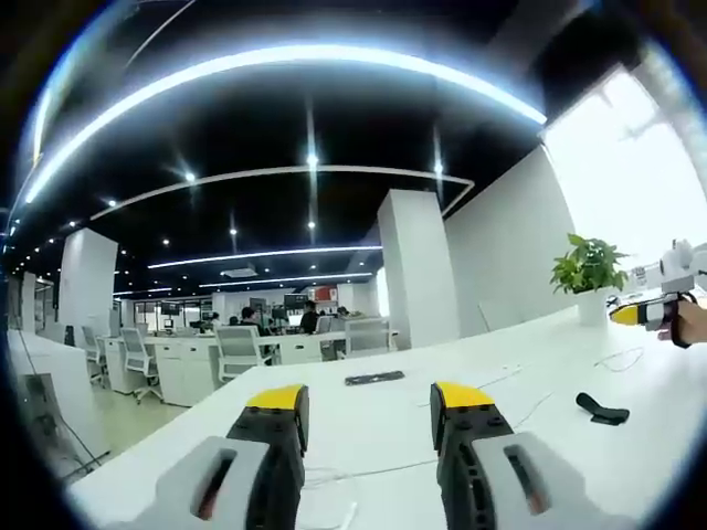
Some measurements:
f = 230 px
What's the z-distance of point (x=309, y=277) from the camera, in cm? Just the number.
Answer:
529.5
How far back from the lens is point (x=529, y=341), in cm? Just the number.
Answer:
61.4
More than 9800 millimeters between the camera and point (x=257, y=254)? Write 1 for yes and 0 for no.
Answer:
0
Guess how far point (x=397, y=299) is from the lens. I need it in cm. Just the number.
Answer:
292.3
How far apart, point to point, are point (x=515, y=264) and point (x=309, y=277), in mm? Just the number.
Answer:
4218
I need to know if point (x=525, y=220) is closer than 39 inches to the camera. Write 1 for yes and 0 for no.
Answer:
0
